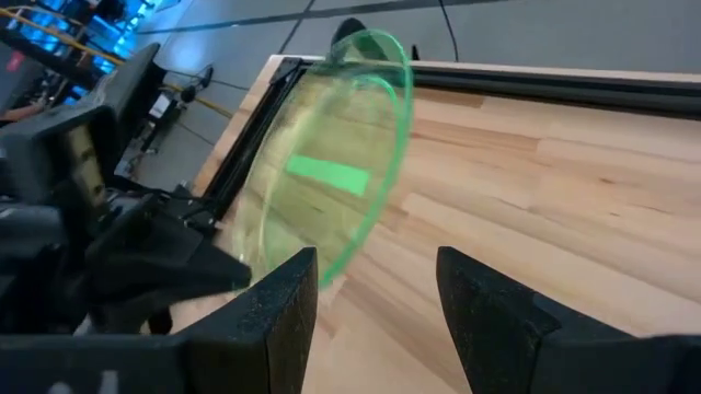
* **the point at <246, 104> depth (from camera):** 0.736m.
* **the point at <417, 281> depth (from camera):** 0.356m.
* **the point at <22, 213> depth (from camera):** 0.180m.
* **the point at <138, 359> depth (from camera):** 0.034m.
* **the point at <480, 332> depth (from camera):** 0.079m.
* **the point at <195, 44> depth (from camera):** 4.215m.
